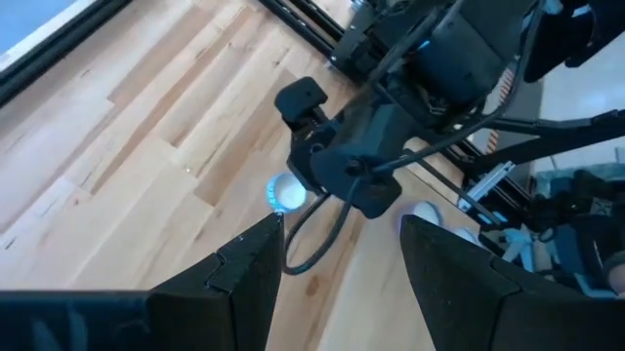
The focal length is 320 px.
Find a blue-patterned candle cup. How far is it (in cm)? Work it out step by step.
Pixel: (285, 190)
Edge pixels: (273, 178), (297, 209)
Size in the image = sqrt((297 - 273)**2 + (209 - 178)**2) = 39 px
Real size ~ 6.1 cm
Distance from the camera = focal length * real size / size in the image = 320 * 6.1 / 39 = 50.1 cm
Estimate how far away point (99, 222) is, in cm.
39.5
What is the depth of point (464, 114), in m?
0.264
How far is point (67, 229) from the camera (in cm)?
37.8
